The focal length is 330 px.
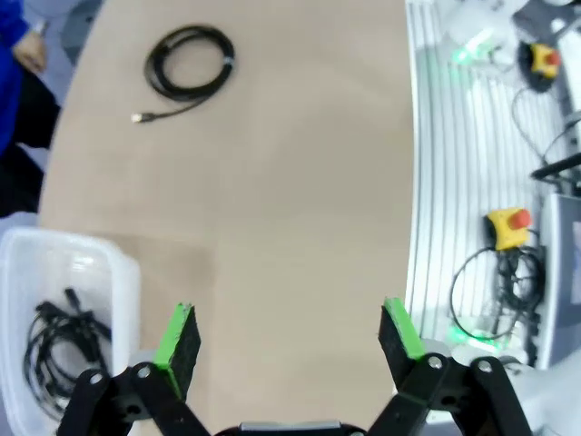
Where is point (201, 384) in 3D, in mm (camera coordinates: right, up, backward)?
(-127, -232, -429)

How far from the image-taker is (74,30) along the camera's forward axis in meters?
0.960

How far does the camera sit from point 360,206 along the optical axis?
466 millimetres

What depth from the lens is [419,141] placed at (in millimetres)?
635

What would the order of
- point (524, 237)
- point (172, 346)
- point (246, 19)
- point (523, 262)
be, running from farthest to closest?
point (523, 262) > point (524, 237) > point (246, 19) > point (172, 346)

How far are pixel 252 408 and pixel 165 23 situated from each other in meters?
0.650

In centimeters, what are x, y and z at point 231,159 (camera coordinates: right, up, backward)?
(-8.4, 9.3, -46.2)

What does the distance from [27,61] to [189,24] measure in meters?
0.444

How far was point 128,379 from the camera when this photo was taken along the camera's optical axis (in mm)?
91

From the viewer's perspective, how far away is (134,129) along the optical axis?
1.504ft

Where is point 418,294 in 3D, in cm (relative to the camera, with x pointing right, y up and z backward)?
(25.3, -13.9, -60.8)

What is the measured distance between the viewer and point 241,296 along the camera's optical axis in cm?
44.4

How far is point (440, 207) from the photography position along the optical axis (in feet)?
2.053

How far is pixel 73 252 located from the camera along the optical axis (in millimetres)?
423

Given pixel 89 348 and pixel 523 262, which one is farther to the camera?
pixel 523 262

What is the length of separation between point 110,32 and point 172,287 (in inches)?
18.85

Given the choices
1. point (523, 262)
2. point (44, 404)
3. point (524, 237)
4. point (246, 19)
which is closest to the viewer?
point (44, 404)

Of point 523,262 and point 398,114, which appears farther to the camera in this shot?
point 523,262

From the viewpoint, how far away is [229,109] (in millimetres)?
469

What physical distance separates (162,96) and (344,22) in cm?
33.4

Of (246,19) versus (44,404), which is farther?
(246,19)

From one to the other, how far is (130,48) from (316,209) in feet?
1.402

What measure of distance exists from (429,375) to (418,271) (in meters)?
0.566
